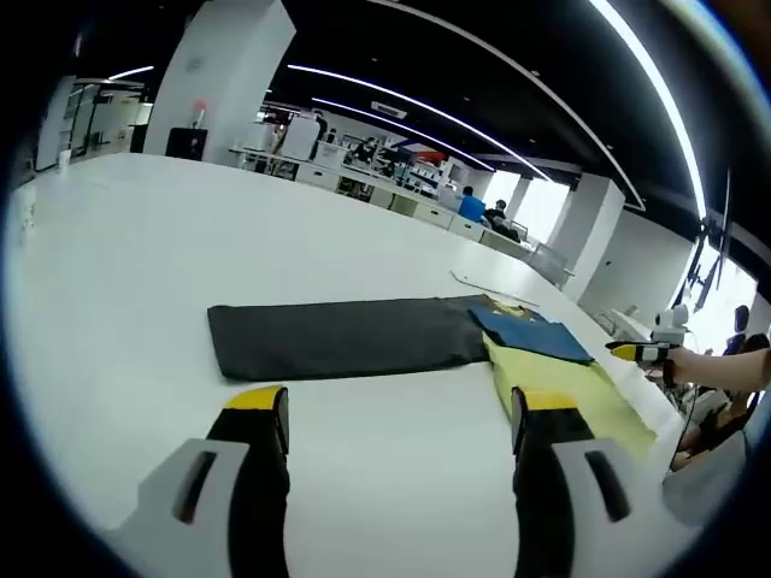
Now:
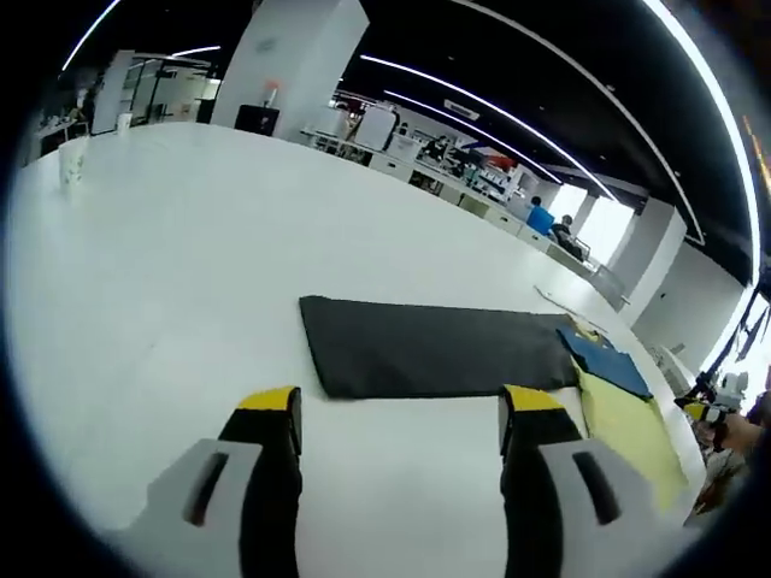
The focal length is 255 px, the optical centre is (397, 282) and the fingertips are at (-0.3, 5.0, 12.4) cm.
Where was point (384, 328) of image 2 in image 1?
[283, 326]
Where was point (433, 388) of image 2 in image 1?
[326, 371]
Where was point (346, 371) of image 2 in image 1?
[246, 366]
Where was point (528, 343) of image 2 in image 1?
[431, 326]
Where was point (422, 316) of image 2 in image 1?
[324, 311]
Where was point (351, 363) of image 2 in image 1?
[253, 359]
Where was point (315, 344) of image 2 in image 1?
[219, 348]
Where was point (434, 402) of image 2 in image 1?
[331, 383]
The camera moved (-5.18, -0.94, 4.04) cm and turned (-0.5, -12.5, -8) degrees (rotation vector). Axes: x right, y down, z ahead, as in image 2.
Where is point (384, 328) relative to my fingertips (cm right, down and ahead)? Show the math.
Same point in image 1: (283, 326)
Lens distortion: too large to triangulate
Estimated depth ≈ 20.7 cm
Right of the camera = (x - centre x) · depth / focal length = (384 - 397) · 20.7 / 255 = -1.1 cm
Down from the camera = (y - centre y) · depth / focal length = (328 - 282) · 20.7 / 255 = 3.7 cm
Offset = (right, down, depth) - fingertips = (-1.1, 3.7, 20.7) - (-0.3, 5.0, 12.4) = (-0.8, -1.3, 8.3) cm
Between the fingers? no
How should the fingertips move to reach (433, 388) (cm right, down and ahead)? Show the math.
Same point in image 1: (326, 371)
Lens distortion: too large to triangulate
Estimated depth ≈ 17.0 cm
Right of the camera ≈ 2.6 cm
Down from the camera ≈ 7.6 cm
Offset = (right, down, depth) - fingertips = (2.6, 7.6, 17.0) - (-0.3, 5.0, 12.4) = (2.9, 2.6, 4.6) cm
Between the fingers? no
